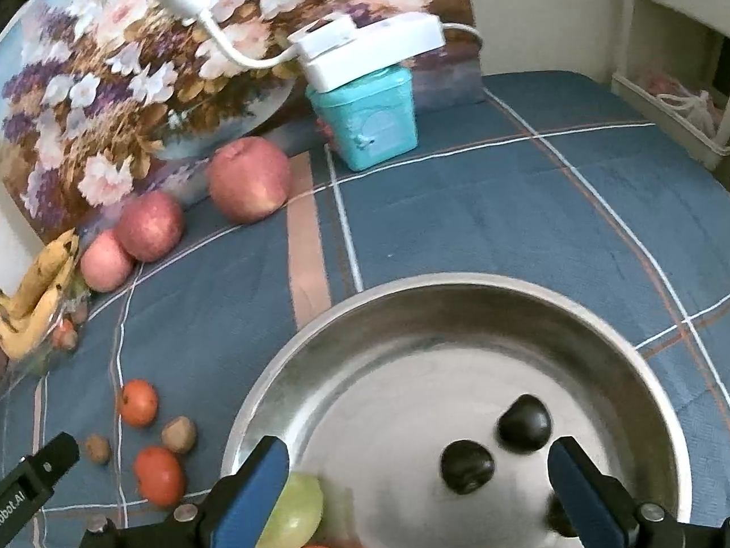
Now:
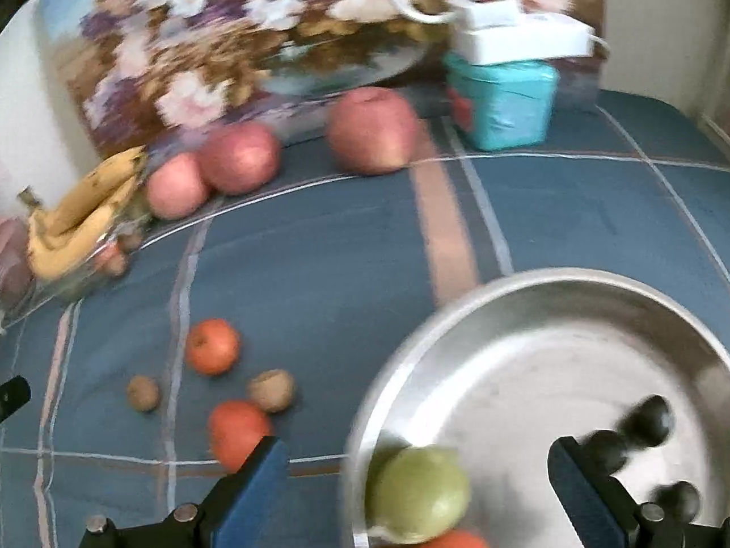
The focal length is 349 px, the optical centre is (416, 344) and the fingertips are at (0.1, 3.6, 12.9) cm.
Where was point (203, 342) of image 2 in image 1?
[128, 400]
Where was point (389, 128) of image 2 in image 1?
[257, 176]
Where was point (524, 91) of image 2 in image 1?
[378, 103]
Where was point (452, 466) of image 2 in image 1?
[309, 487]
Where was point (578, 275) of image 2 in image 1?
[422, 282]
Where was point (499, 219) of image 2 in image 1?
[355, 241]
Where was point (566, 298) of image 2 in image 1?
[410, 310]
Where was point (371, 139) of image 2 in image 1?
[243, 190]
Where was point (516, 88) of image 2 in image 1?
[369, 103]
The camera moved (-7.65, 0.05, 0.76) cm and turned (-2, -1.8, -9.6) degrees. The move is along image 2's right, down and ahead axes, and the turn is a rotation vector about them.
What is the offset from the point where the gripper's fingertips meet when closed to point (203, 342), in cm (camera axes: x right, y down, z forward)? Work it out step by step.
Same point in image 1: (128, 400)
Lens distortion: too large to triangulate
Depth ≈ 18.5 cm
Right of the camera ≈ -13.0 cm
Down from the camera ≈ -0.1 cm
From the fingertips = (right, down, depth) - fingertips = (-13.0, -0.1, 18.5) - (0.1, 3.6, 12.9) = (-13.1, -3.7, 5.6) cm
Between the fingers? no
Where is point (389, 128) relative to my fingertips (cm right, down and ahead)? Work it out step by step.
Same point in image 1: (257, 176)
Lens distortion: too large to triangulate
Depth ≈ 22.4 cm
Right of the camera ≈ -2.0 cm
Down from the camera ≈ -16.1 cm
From the fingertips = (right, down, depth) - fingertips = (-2.0, -16.1, 22.4) - (0.1, 3.6, 12.9) = (-2.1, -19.7, 9.5) cm
Between the fingers? no
